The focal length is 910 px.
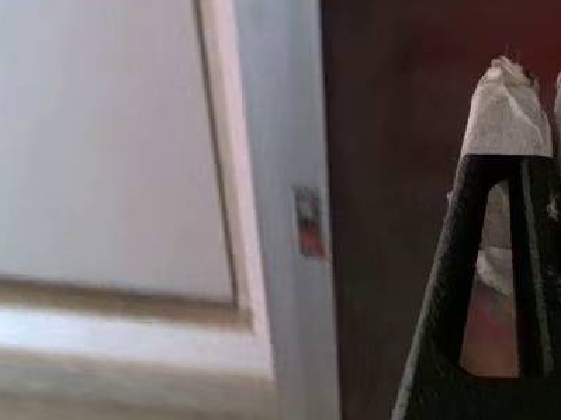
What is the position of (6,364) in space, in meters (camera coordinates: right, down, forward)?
(-0.392, 0.226, 1.500)

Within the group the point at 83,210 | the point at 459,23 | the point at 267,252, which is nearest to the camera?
the point at 459,23

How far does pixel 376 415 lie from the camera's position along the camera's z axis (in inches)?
43.14

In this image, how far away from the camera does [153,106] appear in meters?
1.164

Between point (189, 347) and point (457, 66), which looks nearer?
point (457, 66)

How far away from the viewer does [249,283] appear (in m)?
1.287

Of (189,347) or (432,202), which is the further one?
(189,347)

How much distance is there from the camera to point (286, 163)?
2.860ft

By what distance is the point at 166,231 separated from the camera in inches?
51.31

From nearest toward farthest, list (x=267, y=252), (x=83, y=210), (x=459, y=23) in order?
(x=459, y=23)
(x=267, y=252)
(x=83, y=210)

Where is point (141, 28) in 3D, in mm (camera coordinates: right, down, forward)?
(-153, -207, 1095)

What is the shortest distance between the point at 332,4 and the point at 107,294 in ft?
2.501

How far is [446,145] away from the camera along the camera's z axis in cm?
82.2

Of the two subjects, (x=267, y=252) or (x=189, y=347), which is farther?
(x=189, y=347)

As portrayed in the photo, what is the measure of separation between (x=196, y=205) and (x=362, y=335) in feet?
1.131

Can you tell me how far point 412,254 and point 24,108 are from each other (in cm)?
56.4

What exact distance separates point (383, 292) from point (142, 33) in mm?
413

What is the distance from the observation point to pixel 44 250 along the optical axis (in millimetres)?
1393

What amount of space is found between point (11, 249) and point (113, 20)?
447 millimetres

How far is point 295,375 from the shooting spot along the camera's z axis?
1.068 meters

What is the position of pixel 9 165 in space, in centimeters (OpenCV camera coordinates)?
(-34.2, -6.1, 129.6)

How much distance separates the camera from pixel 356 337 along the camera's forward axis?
1014 millimetres

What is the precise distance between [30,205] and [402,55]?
0.724 m
